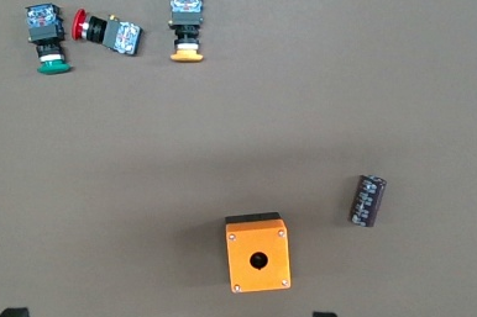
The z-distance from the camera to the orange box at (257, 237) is 570mm.
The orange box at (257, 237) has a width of 72mm.
